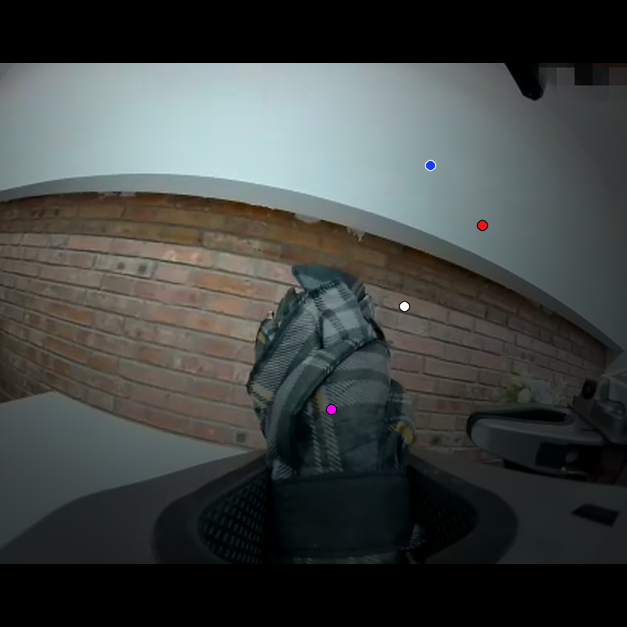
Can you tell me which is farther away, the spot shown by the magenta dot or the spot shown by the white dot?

The spot shown by the white dot.

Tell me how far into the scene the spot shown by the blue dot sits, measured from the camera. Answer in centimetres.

59.0 centimeters.

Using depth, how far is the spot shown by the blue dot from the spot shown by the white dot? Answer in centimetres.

45.3 centimeters.

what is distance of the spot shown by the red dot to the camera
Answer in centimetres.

58.4 centimeters.

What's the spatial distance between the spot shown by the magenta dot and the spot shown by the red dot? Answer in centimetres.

78.9 centimeters.

